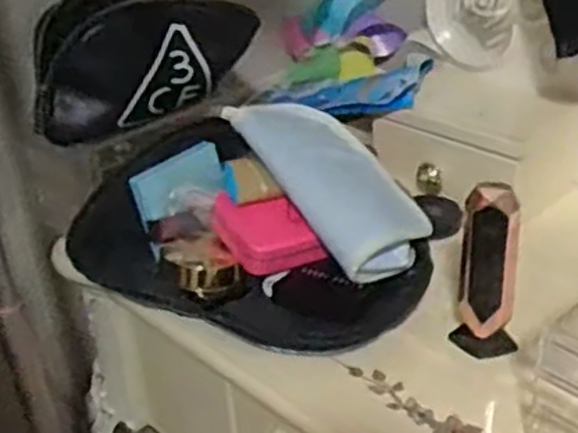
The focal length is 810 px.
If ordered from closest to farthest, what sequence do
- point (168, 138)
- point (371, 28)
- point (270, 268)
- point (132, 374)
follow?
point (270, 268), point (168, 138), point (132, 374), point (371, 28)

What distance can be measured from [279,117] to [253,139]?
0.107ft

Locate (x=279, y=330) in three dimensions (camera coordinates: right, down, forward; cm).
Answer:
(-0.8, 9.5, 67.2)

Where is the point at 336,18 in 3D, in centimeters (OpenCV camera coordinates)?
(5.9, -24.6, 101.1)

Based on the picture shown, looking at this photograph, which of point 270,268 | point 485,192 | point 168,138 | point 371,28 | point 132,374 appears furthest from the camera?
point 371,28

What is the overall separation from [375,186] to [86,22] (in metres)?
0.295

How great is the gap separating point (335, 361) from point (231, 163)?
209mm

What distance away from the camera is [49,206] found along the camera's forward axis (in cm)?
78.0

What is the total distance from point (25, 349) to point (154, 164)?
0.783 feet

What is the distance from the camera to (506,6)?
2.727ft

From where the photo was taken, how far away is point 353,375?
0.631 m

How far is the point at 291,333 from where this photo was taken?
672 mm

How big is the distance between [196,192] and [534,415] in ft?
1.126

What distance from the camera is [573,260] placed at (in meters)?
0.767

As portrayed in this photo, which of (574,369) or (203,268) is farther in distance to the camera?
(203,268)

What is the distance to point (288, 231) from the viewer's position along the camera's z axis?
0.694 m

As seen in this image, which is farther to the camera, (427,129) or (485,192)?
(427,129)

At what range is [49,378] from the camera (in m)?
0.860

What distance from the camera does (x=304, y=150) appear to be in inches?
28.19

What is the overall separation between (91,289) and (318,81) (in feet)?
1.265

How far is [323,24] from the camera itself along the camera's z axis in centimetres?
101.6

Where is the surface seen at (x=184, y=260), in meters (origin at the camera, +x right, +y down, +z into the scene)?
(-0.092, 0.038, 0.709)
